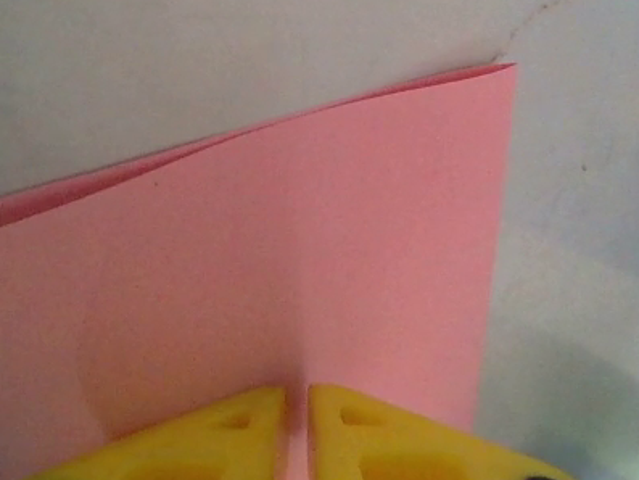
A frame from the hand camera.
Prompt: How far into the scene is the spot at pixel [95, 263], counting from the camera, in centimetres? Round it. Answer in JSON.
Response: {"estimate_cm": 7}

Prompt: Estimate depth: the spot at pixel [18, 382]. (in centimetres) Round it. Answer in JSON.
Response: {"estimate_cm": 7}

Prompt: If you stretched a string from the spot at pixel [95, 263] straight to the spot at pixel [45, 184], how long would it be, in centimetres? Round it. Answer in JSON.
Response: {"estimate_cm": 1}

